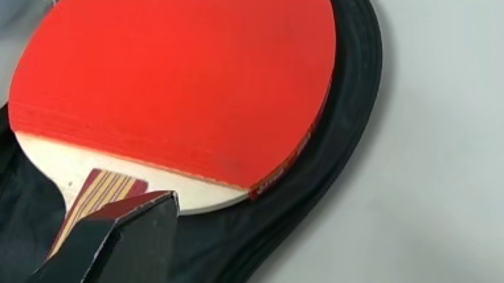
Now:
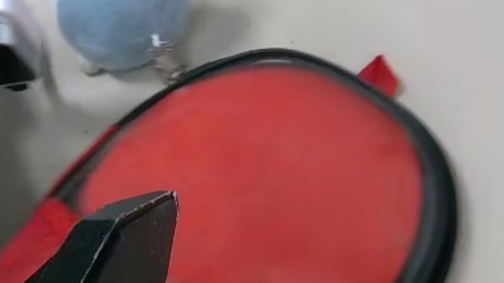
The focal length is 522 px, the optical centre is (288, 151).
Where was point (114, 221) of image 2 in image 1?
on the gripper
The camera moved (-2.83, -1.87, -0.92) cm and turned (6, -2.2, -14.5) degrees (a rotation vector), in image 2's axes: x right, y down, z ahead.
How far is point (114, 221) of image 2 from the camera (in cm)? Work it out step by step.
Same point in image 1: it moves with the camera, so can't triangulate
Depth ≈ 7.7 cm
